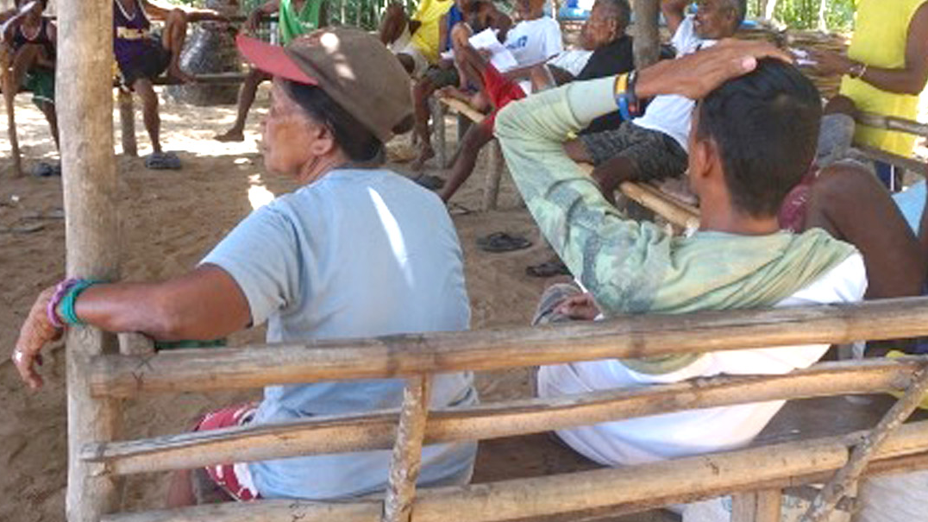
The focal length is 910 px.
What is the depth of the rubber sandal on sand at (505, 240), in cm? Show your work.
Opposite edges: (477, 244), (530, 240)
Physical span ≈ 29.8 cm
Span in the image = √((530 − 477)² + (244 − 240)²) = 53 px
Depth = focal length × physical span / span in the image = 910 × 29.8 / 53 = 511.7 cm
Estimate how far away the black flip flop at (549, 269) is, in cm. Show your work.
Opposite edges: (525, 272), (565, 265)
Physical span ≈ 20.4 cm
Span in the image = √((565 − 525)² + (272 − 265)²) = 41 px
Depth = focal length × physical span / span in the image = 910 × 20.4 / 41 = 452.8 cm
